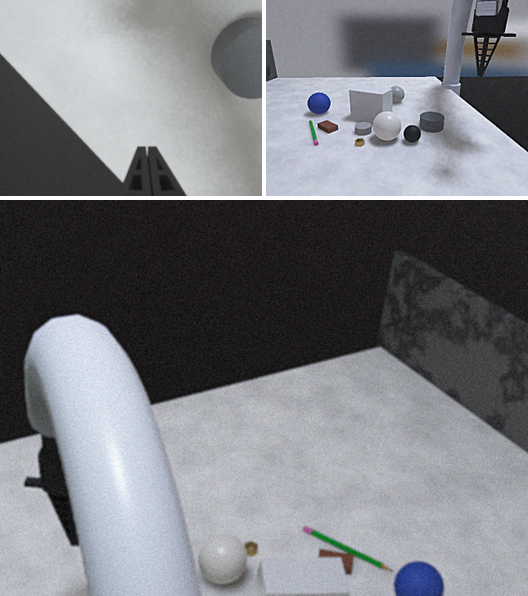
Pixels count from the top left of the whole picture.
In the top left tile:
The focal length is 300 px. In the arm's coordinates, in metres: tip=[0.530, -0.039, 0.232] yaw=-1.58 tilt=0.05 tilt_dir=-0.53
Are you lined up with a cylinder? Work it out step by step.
Cylinder: pixel (254, 57)
Where the gripper would land: (132, 60)
Offset right in the picture ≈ 0.097 m
Offset up in the picture ≈ 0.013 m
Picture right, in the arm's axes = (cos(yaw), sin(yaw)) = (cos(-1.58), sin(-1.58)) = (-0.009, -1.000)
Picture up, in the arm's axes = (-sin(yaw), cos(yaw)) = (1.000, -0.009)
Move = offset right × picture right + offset up × picture up = 0.097 × (-0.009, -1.000) + 0.013 × (1.000, -0.009) = (0.012, -0.097) m
New position = tip + move = (0.530, -0.039) + (0.012, -0.097) = (0.542, -0.136) m
Length of the move = √(0.012² + (-0.097)²) = 0.098 m
Lined up (within 0.02 m)? 0.098 ≥ 0.02, so no
